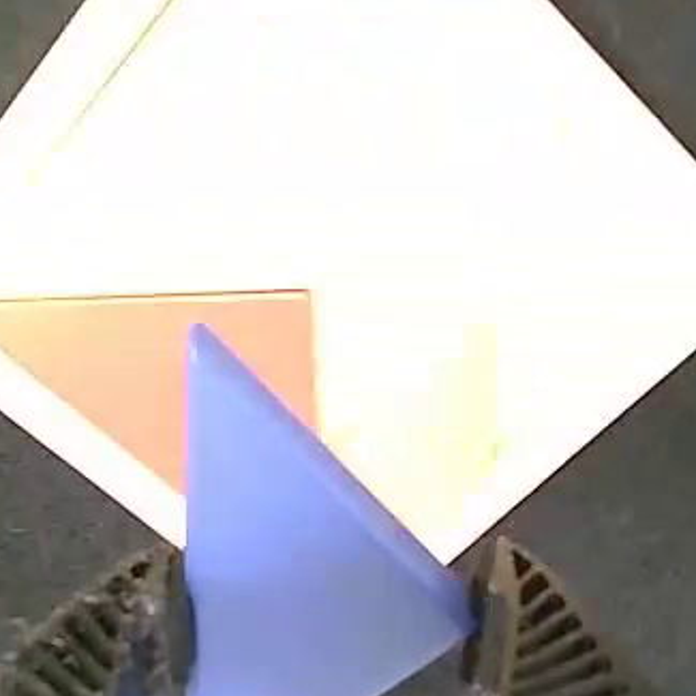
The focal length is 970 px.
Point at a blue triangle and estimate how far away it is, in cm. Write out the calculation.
Location: (322, 604)
Opposite edges: (185, 570), (444, 568)
Apparent span = √((444 - 185)² + (570 - 568)²) = 259 px
Real span ≈ 3.3 cm
Depth = focal length · real span / apparent span = 970 · 3.3 / 259 = 12.4 cm
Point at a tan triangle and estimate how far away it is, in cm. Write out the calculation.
Location: (108, 352)
Opposite edges: (131, 298), (136, 456)
Apparent span = √((136 - 131)² + (456 - 298)²) = 158 px
Real span ≈ 3.4 cm
Depth = focal length · real span / apparent span = 970 · 3.4 / 158 = 20.9 cm
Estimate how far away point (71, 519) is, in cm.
21.3
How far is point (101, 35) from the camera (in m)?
0.168
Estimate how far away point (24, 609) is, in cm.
22.4
